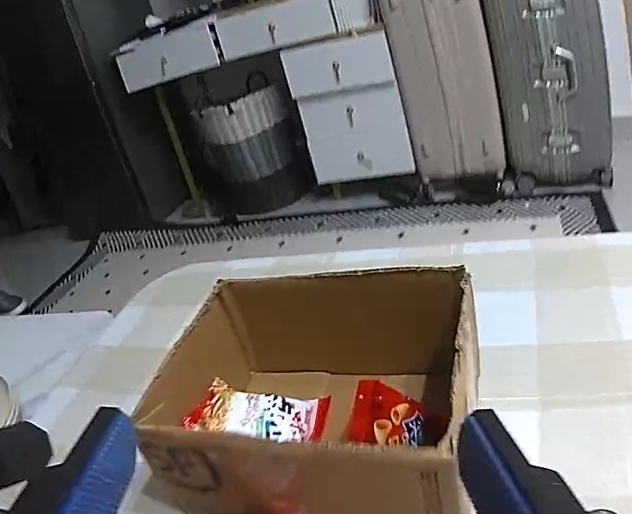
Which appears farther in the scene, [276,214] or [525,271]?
[276,214]

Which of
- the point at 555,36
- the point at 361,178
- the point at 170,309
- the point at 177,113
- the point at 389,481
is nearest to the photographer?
the point at 389,481

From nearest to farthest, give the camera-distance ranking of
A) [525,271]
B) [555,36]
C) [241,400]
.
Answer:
1. [241,400]
2. [525,271]
3. [555,36]

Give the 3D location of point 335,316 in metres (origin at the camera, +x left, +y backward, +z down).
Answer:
(-0.015, -0.403, 0.045)

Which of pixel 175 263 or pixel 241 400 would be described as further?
pixel 175 263

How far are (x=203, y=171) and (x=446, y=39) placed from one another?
108.9 centimetres

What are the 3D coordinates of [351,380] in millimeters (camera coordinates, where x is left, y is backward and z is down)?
(-29, -422, 100)

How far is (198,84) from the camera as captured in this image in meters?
1.98

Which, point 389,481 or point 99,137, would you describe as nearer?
point 389,481

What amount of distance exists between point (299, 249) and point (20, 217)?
5.777 feet

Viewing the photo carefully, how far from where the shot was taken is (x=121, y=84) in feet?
6.41

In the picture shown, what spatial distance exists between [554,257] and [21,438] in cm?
50.6

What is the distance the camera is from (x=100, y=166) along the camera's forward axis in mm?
2066

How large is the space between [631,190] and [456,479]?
159.5cm

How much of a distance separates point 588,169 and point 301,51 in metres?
0.98

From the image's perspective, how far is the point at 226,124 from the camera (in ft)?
5.96

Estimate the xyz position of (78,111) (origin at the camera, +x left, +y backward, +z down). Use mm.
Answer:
(956, -1945, -600)

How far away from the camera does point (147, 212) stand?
212.1 centimetres

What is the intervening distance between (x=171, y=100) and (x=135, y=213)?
1.647ft

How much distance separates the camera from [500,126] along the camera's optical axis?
5.114 ft

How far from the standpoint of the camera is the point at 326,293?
0.40 m

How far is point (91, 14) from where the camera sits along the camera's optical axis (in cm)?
180.1

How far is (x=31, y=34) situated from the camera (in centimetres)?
181.7
